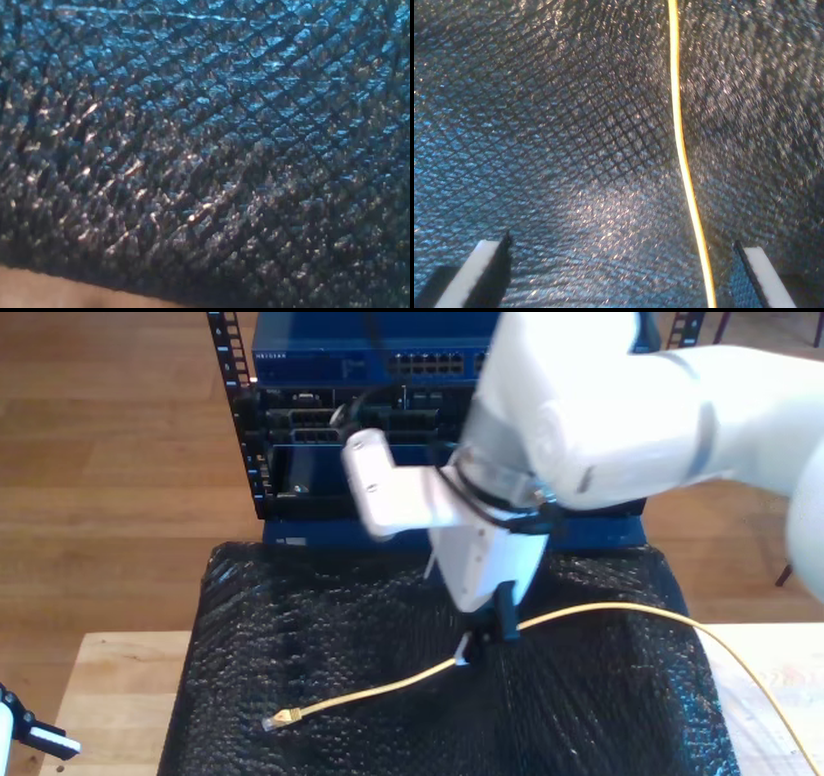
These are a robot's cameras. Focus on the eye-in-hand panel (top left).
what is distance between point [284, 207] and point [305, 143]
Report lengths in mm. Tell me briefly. Best guess: 26 mm.
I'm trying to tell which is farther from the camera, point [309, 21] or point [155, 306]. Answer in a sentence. Point [155, 306] is further.
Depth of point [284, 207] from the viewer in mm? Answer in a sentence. It's about 251 mm away.
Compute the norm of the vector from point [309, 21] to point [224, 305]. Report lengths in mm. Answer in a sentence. I'd say 116 mm.
